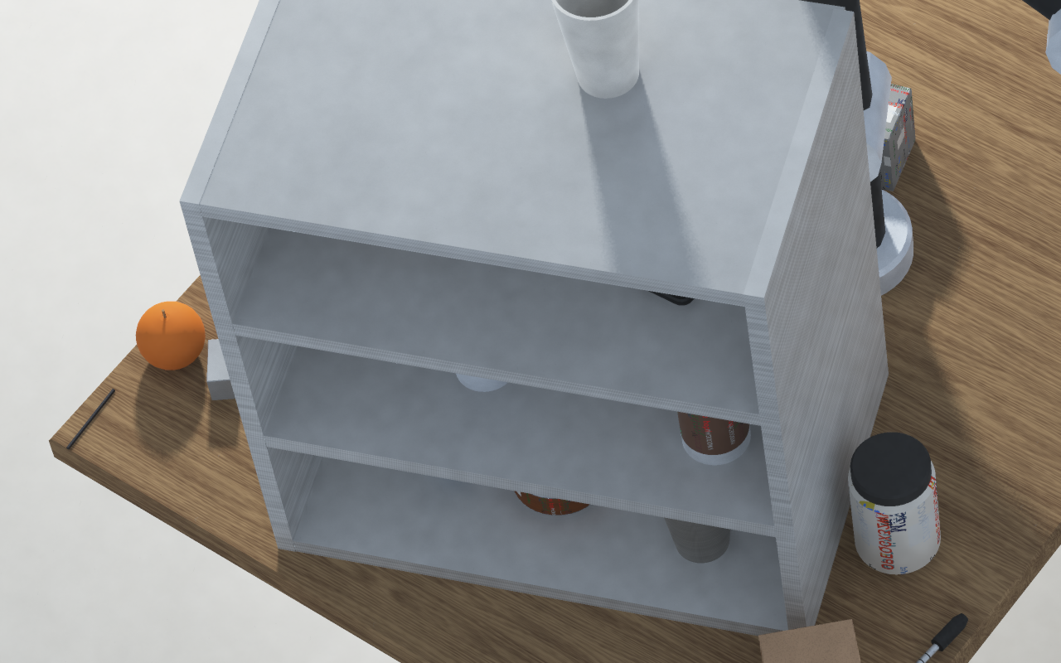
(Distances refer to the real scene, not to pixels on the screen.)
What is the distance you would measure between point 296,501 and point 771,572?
41.3 centimetres

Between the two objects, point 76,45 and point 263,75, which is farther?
point 76,45

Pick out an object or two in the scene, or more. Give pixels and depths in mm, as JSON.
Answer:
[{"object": "plug", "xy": [945, 636], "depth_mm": 4136}]

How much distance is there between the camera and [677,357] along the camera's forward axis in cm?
393.3

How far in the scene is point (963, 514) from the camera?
4220 millimetres

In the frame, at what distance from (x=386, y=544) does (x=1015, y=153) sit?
0.680 metres

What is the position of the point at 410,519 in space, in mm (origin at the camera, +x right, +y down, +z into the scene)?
(-103, 161, 4262)

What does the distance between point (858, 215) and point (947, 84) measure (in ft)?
1.509

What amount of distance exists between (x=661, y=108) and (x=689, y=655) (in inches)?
21.11

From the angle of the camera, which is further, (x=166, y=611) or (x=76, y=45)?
(x=76, y=45)

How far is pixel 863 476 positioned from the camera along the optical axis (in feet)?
13.487

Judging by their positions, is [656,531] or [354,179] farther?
[656,531]

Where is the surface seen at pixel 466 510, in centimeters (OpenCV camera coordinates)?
(-5.5, 15.4, 426.0)

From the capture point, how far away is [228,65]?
18.331 feet

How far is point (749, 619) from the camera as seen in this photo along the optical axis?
13.661 feet

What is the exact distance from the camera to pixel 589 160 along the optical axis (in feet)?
12.641

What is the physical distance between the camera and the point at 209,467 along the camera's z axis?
433.7 cm

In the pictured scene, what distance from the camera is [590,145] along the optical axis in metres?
3.861
